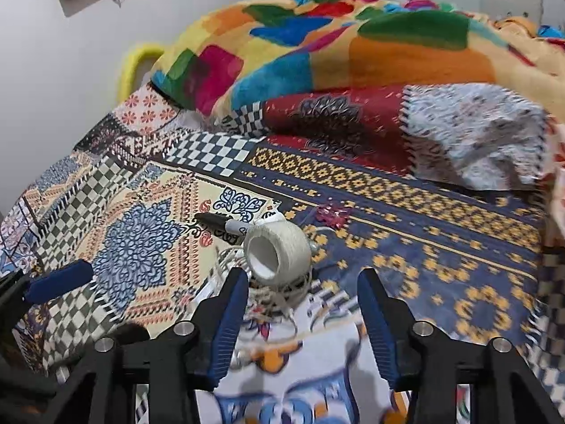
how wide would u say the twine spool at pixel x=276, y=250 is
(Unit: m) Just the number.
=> 0.040
